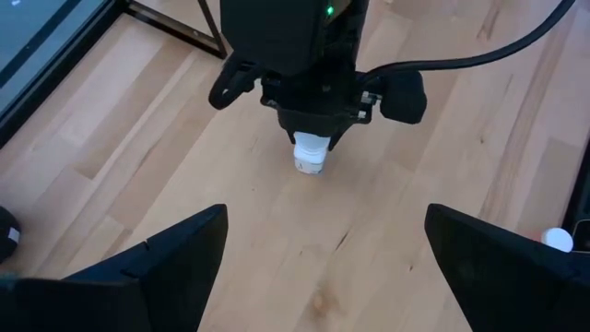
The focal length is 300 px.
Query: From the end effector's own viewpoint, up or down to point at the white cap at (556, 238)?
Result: Down
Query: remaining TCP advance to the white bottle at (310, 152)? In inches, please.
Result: 8.7 in
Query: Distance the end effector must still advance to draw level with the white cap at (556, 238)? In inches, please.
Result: 6.7 in
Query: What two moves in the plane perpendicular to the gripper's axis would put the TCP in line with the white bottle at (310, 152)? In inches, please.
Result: Right by 0.1 in, down by 1.6 in
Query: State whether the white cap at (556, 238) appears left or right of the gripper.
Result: Right
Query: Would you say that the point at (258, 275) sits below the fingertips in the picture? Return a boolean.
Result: True
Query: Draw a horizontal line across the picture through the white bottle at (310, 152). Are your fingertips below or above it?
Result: Below
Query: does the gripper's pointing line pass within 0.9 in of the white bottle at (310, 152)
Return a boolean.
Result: False
